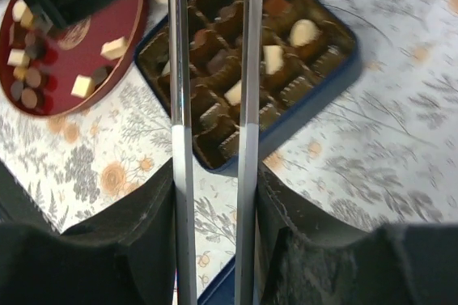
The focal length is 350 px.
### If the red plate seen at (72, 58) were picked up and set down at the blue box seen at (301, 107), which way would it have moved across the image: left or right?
Right.

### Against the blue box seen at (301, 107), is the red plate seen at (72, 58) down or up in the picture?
Up.

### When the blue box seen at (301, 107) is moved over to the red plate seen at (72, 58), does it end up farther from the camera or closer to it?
Farther.

